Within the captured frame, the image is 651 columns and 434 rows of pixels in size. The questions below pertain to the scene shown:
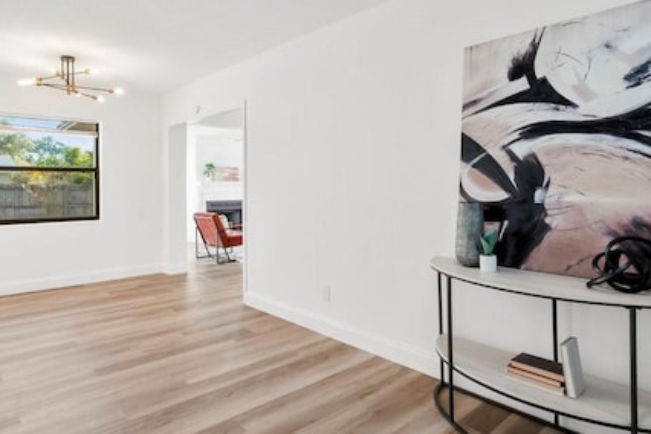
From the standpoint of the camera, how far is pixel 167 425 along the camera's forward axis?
2.29 meters

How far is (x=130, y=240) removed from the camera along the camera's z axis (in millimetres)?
5699

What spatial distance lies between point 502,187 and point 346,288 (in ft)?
4.79

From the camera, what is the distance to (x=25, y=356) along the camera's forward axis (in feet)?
10.1

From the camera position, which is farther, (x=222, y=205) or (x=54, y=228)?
(x=222, y=205)

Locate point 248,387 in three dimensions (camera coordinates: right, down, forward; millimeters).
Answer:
(-491, 1051, 2757)

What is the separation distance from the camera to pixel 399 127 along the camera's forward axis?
10.0 feet

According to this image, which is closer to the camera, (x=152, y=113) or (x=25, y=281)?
(x=25, y=281)

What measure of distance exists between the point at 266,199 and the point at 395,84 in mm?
1730

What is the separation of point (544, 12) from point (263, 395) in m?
2.65

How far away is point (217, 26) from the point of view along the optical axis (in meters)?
3.41

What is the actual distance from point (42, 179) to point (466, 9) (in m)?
5.00

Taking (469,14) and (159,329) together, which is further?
(159,329)

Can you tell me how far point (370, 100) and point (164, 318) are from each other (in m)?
2.71

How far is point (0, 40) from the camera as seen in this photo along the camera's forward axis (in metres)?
3.42

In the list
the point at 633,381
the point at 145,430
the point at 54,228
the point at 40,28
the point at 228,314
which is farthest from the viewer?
the point at 54,228

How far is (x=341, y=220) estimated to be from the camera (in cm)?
351

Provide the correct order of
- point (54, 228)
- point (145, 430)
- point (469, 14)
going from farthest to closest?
point (54, 228) > point (469, 14) > point (145, 430)

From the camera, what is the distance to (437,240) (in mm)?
2902

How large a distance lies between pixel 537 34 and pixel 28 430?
11.1 feet

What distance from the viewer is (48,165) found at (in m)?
5.05

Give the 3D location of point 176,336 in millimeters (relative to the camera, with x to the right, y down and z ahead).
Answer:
(-1242, 986, 3574)

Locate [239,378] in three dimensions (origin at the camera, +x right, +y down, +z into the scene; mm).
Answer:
(-574, 1042, 2879)
